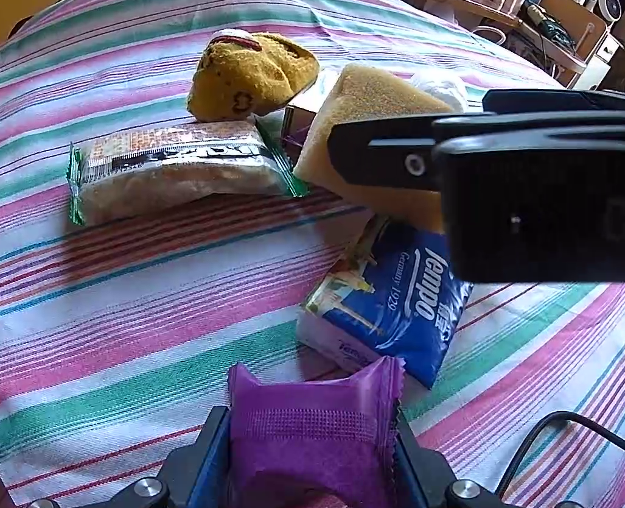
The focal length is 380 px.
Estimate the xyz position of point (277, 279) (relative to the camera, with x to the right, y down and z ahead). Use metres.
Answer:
(-0.015, 0.011, 0.158)

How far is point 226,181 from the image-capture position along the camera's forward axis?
172 millimetres

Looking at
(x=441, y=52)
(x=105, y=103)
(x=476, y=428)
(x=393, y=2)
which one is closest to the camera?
(x=476, y=428)

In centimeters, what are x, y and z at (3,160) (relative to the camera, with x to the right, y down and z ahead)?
(-19.3, -7.0, 17.4)

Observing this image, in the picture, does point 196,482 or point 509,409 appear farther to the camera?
point 509,409

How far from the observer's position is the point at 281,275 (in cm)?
16.0

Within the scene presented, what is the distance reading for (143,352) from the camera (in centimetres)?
12.5

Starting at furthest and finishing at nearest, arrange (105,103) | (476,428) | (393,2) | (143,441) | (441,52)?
(393,2) → (441,52) → (105,103) → (476,428) → (143,441)

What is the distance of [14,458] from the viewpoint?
0.288 ft

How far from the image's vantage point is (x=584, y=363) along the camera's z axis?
0.543ft

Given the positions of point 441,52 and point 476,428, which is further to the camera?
point 441,52

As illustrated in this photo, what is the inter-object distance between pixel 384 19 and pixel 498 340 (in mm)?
470

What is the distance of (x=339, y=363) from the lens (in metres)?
0.137

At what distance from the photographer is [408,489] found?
0.248 ft

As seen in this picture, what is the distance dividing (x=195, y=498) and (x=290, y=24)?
1.401ft

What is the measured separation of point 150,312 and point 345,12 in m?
0.454

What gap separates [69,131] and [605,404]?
1.198 feet

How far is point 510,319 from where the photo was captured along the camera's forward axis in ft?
0.565

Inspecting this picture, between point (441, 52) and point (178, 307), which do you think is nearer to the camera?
point (178, 307)

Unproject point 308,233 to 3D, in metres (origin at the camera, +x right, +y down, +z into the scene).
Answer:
(-0.002, -0.010, 0.178)

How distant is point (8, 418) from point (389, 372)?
0.454ft

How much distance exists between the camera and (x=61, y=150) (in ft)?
0.605

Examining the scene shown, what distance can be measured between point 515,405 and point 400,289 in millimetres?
80
